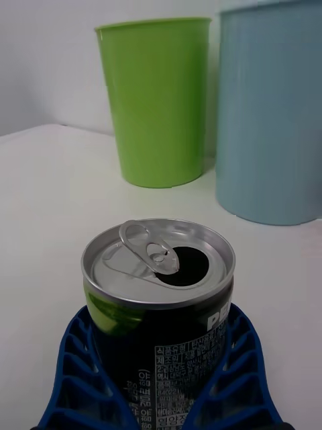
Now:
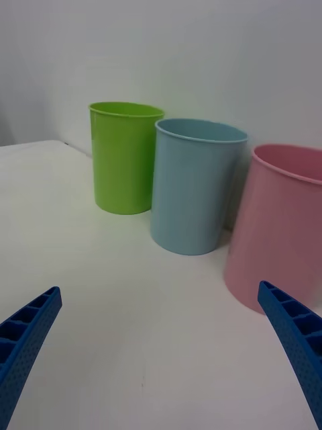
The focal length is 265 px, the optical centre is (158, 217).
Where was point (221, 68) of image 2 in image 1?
out of view
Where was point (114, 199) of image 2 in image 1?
[156, 167]
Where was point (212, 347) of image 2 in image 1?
out of view
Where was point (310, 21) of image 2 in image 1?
out of view
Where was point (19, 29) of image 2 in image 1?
out of view
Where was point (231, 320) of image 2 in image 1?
out of view
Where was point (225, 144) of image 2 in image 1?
out of view
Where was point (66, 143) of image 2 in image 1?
[64, 124]
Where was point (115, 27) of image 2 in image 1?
out of view
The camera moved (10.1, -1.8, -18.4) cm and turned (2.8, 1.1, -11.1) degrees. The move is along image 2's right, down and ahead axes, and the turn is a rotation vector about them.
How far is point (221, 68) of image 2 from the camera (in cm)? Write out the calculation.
Match in image 1: out of view, so can't triangulate
Depth by eye ≈ 49.2 cm
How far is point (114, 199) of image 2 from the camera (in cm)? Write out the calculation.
Match in image 1: (156, 167)
Lens distortion: small
Corrected for the turn = (156, 167) rotated by (-2.8, -1.1, 11.1) degrees = (159, 180)
Disparity in x = 159 - 114 = 45 px
Pixels from centre = 159 - 158 = 1 px
Depth = (focal length * move right - pixels from centre * move ahead) / disparity = (265 * 10.1 - 1 * (-18.4)) / 45 = (2676.5 - (-18.4)) / 45 = 2694.9 / 45 = 59.9 cm
